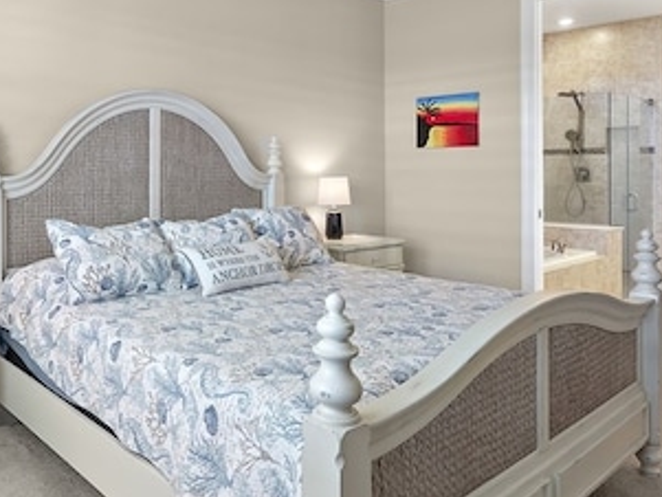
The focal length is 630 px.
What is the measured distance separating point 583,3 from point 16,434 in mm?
5538

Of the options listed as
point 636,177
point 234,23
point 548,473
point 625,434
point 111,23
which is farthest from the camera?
point 636,177

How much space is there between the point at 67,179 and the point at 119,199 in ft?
1.03

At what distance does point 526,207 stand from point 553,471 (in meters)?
2.63

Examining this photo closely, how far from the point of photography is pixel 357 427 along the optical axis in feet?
4.41

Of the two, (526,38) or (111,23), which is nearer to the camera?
(111,23)

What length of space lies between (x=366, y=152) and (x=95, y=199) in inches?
94.7

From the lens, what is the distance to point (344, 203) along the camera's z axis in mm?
4271

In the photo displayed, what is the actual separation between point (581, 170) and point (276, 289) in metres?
5.26

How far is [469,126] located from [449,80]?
0.38 meters

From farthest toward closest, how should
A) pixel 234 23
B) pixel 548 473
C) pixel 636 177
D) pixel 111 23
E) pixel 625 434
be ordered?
pixel 636 177 > pixel 234 23 > pixel 111 23 > pixel 625 434 > pixel 548 473

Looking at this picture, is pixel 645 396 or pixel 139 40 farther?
pixel 139 40

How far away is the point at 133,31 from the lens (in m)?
3.26

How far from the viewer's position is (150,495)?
1813mm

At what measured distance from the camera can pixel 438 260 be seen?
194 inches

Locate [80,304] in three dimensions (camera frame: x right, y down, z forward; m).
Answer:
(-0.98, 0.22, 2.35)

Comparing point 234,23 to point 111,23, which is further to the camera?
point 234,23

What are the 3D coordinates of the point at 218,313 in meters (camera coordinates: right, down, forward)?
(-0.42, 0.24, 2.33)

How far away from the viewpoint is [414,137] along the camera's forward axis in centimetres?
496

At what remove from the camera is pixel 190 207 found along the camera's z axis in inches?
137

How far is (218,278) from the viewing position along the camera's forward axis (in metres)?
2.66

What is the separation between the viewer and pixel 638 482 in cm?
278

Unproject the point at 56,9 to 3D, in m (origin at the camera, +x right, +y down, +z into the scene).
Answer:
(-1.39, -1.21, 2.90)
